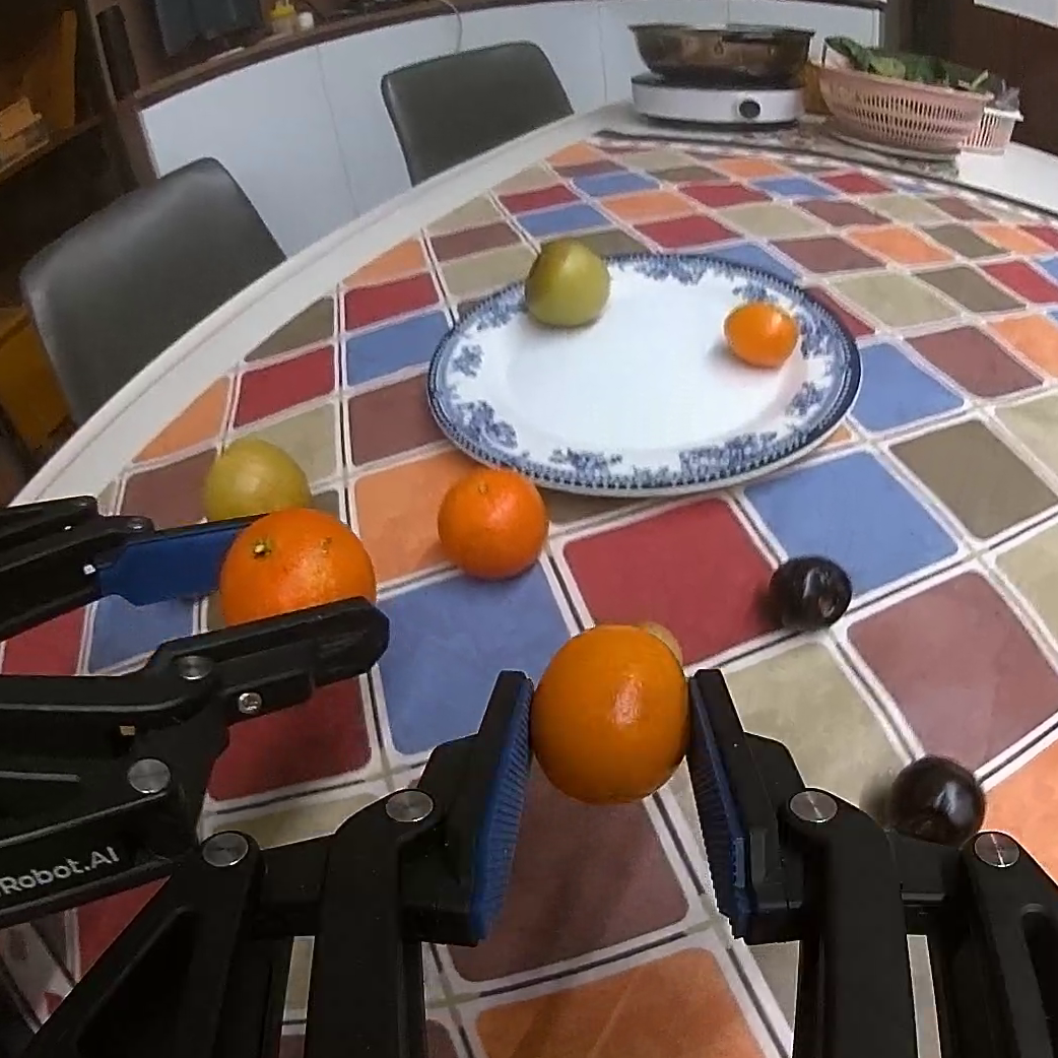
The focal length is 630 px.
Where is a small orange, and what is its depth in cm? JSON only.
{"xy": [612, 693], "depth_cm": 10.8}
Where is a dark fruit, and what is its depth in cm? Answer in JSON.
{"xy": [934, 799], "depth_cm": 13.8}
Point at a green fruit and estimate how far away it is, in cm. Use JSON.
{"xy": [568, 286], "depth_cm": 31.4}
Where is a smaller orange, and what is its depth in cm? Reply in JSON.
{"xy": [759, 332], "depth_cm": 28.8}
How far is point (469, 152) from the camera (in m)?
0.826
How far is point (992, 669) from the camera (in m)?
0.183
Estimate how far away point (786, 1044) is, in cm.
11.4
